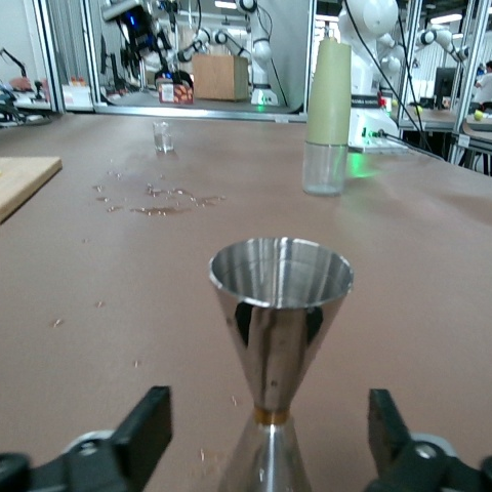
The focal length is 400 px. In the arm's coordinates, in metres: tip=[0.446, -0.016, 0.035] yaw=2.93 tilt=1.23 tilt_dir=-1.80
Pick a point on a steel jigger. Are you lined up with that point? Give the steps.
Steel jigger: pixel (279, 338)
Going straight down, the gripper lands at: (271, 400)
Gap right in the image ≈ 0.004 m
Gap up in the image ≈ -0.031 m (measured parallel to the ground, though from here the point appears above the landing spot)
Image right, in the arm's axes = (cos(yaw), sin(yaw)) = (cos(2.93), sin(2.93)) = (-0.978, 0.210)
Image up, in the arm's axes = (-sin(yaw), cos(yaw)) = (-0.210, -0.978)
Move = gap right × image right + gap up × image up = 0.004 × (-0.978, 0.210) + (-0.031) × (-0.210, -0.978) = (0.003, 0.031) m
Target = tip + move = (0.446, -0.016) + (0.003, 0.031) = (0.449, 0.015) m
Length of the move = √(0.003² + 0.031²) = 0.031 m
Lined up (within 0.02 m)? 0.031 ≥ 0.02, so no
